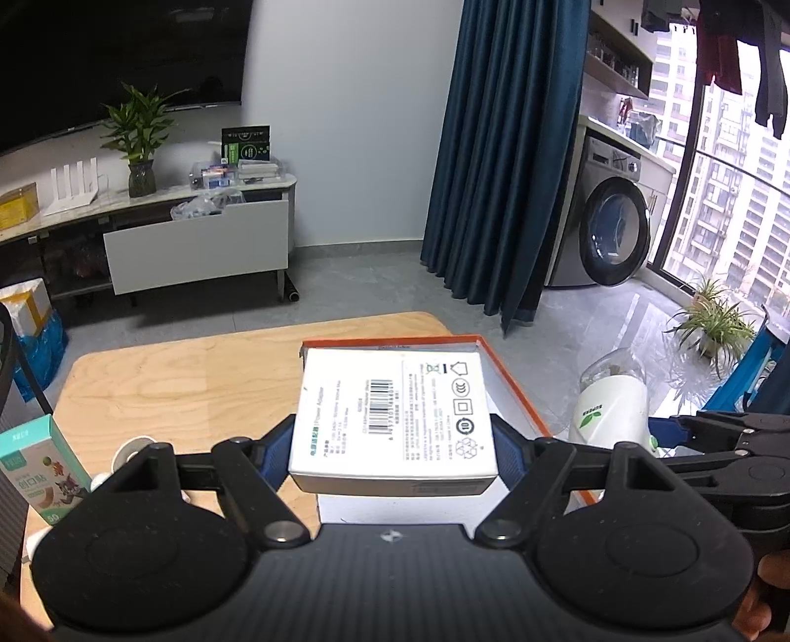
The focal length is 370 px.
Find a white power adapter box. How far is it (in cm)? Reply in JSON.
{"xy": [385, 422], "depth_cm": 12.8}
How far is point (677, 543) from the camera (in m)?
0.04
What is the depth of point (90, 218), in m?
0.84
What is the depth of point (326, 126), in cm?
135.5
